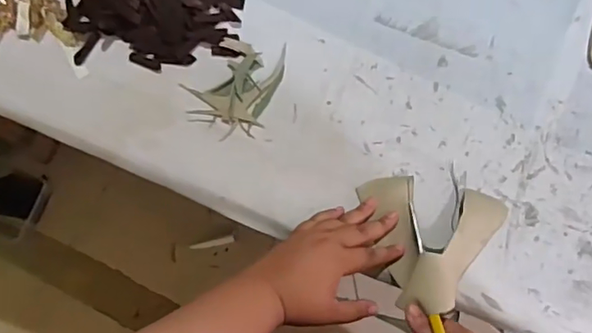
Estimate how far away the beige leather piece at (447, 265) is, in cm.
55.4
